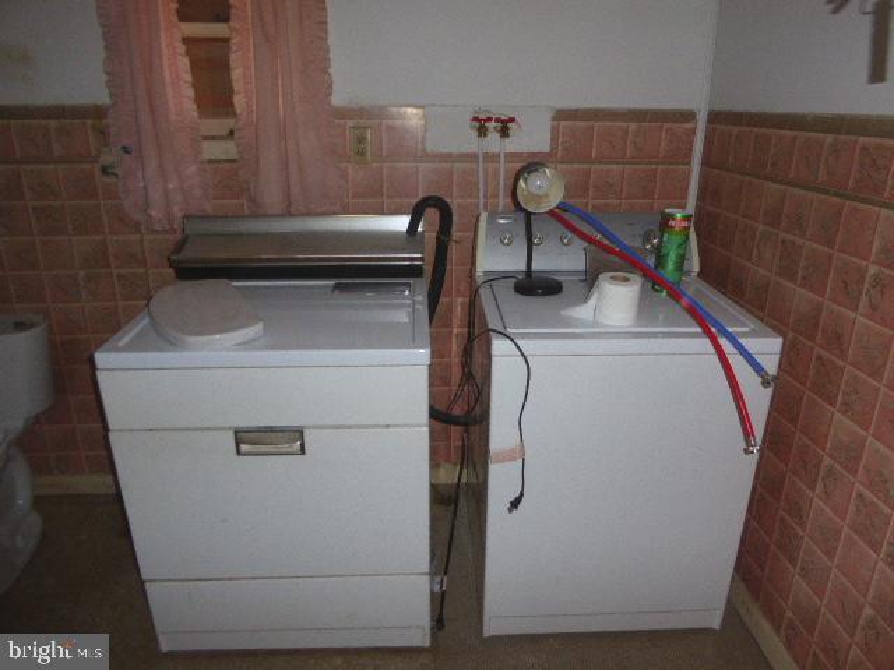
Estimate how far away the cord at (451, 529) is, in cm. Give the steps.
Edge pixels: (466, 429), (438, 630)
True span ≈ 62.6 cm
Span in the image = √((466 − 438)² + (630 − 429)²) = 203 px
Focal length ≈ 620 px
Depth = focal length × true span ÷ span in the image = 620 × 62.6 ÷ 203 = 191.2 cm
